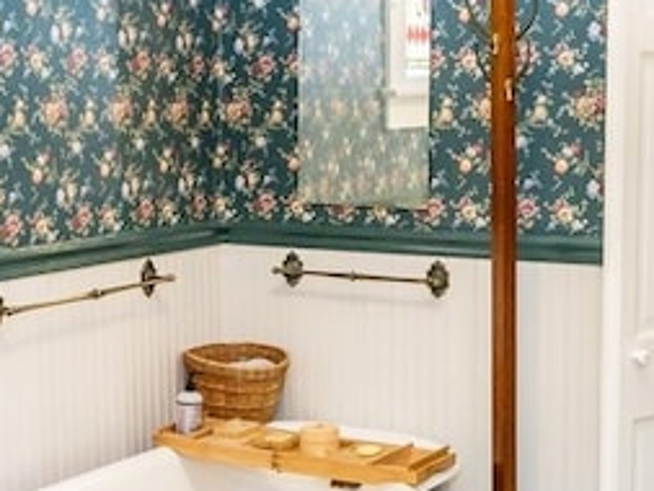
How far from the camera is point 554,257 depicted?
3.64 meters

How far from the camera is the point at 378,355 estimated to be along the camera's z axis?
3941mm

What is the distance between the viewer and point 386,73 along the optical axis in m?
3.83

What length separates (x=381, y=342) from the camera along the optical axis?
3931mm

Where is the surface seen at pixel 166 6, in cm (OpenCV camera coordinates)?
(-48, -71, 386)

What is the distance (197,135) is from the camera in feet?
13.3

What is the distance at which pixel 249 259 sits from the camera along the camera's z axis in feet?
13.5

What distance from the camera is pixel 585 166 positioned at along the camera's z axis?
11.8 feet

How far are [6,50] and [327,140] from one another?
1.07 m

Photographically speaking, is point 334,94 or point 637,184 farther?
point 334,94

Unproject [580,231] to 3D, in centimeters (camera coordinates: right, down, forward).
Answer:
(70, -4, 361)

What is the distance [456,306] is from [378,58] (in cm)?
77

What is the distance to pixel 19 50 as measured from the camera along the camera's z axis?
3.30 meters

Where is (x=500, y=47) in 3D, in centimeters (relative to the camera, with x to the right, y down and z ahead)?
(46, -53, 345)

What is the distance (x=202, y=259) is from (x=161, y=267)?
22 centimetres

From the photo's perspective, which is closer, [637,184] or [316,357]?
[637,184]

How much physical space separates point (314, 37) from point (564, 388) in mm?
1283

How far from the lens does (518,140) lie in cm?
368

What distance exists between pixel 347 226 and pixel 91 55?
93cm

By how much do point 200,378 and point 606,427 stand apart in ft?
4.09

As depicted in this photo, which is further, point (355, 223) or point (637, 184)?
point (355, 223)
